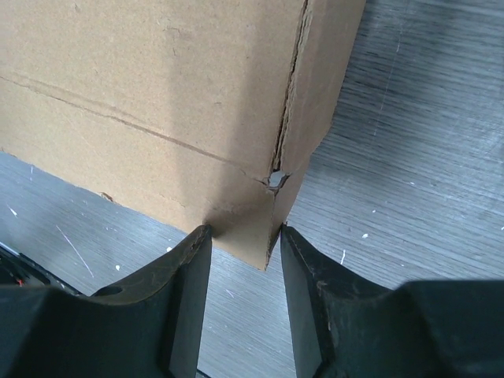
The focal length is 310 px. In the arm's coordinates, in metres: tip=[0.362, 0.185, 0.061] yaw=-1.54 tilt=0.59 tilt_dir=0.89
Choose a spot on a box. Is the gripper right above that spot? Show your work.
Box: pixel (184, 109)
Spot straight below the gripper: (243, 229)
Error right in the picture ≈ -0.014 m
Error up in the picture ≈ 0.059 m
Picture right, in the arm's axes = (cos(yaw), sin(yaw)) = (cos(-1.54), sin(-1.54)) = (0.031, -1.000)
Picture up, in the arm's axes = (-sin(yaw), cos(yaw)) = (1.000, 0.031)
Move = error right × picture right + error up × picture up = -0.014 × (0.031, -1.000) + 0.059 × (1.000, 0.031) = (0.059, 0.016) m
New position = tip + move = (0.362, 0.185) + (0.059, 0.016) = (0.421, 0.201) m
Length of the move = √(0.059² + 0.016²) = 0.061 m
Lined up (within 0.02 m)? 0.061 ≥ 0.02, so no
